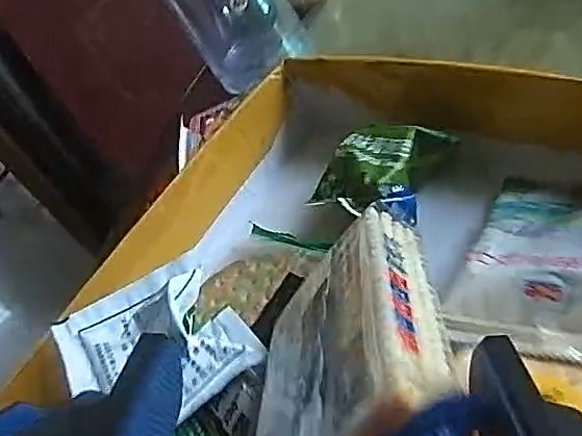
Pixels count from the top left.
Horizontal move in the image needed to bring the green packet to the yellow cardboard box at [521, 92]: right.
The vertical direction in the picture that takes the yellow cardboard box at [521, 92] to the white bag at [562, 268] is down.
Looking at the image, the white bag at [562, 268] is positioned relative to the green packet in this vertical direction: down.
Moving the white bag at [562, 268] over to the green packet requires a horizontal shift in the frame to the left.
